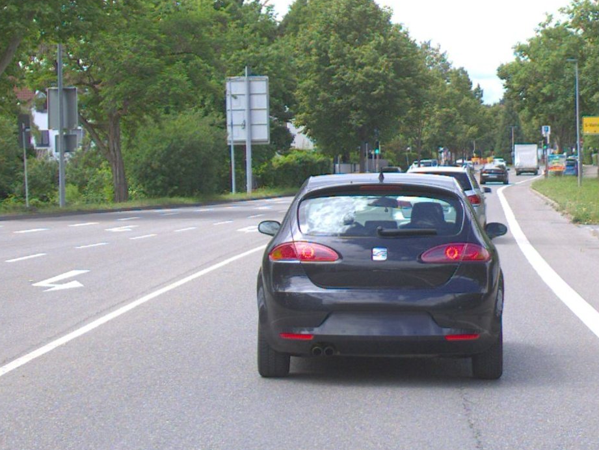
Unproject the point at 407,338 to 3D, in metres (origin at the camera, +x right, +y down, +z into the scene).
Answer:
(0.70, 0.73, 14.48)

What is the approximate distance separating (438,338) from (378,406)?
79 centimetres

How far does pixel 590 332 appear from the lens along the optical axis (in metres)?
20.1

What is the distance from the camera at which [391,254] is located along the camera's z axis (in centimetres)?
1457

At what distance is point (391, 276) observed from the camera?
14558 millimetres

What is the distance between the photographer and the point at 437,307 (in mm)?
14496

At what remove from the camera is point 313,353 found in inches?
579

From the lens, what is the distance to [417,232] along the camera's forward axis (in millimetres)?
15551

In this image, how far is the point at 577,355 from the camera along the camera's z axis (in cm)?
1779

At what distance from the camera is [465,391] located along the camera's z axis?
49.1 feet

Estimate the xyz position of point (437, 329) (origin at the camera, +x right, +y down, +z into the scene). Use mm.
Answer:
(880, 658, 14186)

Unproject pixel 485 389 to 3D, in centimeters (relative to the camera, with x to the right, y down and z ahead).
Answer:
(125, 109, 1491)

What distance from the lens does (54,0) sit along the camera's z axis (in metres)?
65.3
